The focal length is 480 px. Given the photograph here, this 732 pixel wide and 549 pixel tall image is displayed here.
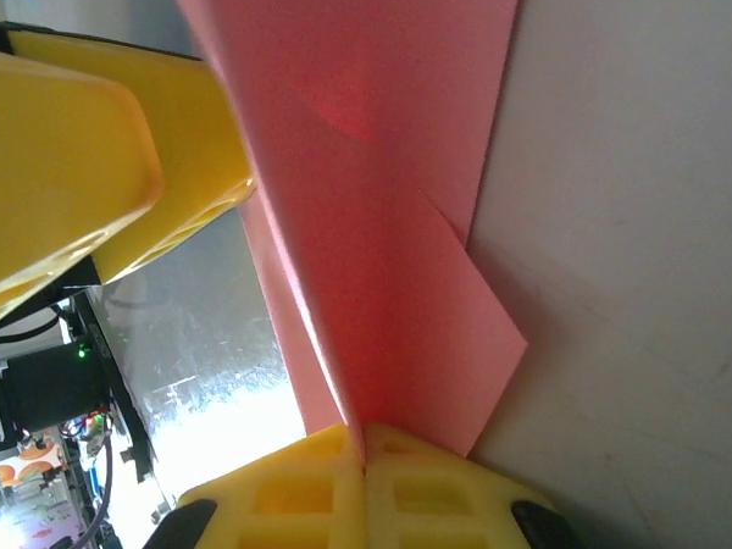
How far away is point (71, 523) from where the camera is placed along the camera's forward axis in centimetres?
313.5

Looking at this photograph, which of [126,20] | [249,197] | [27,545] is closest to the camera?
[249,197]

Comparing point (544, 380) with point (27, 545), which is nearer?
point (544, 380)

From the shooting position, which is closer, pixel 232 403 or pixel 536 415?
pixel 536 415

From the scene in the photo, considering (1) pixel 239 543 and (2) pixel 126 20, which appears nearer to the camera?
(1) pixel 239 543

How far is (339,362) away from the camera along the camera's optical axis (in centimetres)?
8.2

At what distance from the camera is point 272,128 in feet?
0.248

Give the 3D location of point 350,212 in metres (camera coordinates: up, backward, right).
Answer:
(0.009, -0.074, -0.002)

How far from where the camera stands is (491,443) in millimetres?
73

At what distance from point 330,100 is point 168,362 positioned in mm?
195

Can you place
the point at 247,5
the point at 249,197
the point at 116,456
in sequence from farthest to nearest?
1. the point at 116,456
2. the point at 249,197
3. the point at 247,5

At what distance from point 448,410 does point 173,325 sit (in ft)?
0.538

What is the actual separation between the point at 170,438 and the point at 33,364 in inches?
6.65

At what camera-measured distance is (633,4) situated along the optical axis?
4.6cm

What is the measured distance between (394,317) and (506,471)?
2.9 centimetres

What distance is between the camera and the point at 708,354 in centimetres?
4.8

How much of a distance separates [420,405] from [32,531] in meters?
4.039

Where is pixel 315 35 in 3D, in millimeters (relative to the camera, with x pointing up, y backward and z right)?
(34, -69, -7)

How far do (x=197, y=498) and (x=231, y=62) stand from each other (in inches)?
2.55

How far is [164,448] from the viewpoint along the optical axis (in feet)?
0.954

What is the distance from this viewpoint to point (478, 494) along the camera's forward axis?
0.066 metres

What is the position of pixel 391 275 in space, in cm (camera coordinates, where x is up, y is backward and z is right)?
(0.0, -7.4, 0.4)

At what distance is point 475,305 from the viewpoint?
0.219ft
